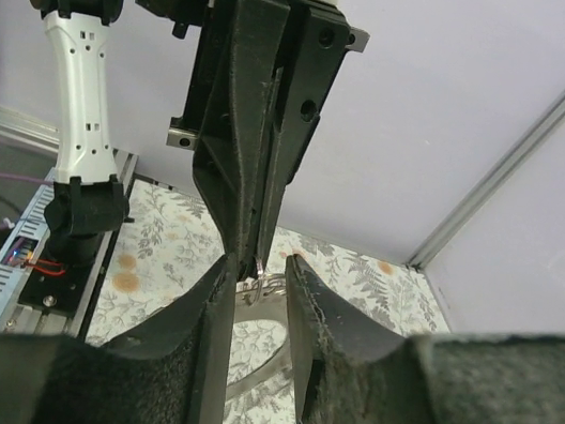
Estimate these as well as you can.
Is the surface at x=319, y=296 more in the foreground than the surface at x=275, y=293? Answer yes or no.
yes
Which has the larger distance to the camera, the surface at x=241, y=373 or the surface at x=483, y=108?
My answer is the surface at x=483, y=108.
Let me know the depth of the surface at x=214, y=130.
The surface at x=214, y=130 sits about 21.8 cm away.
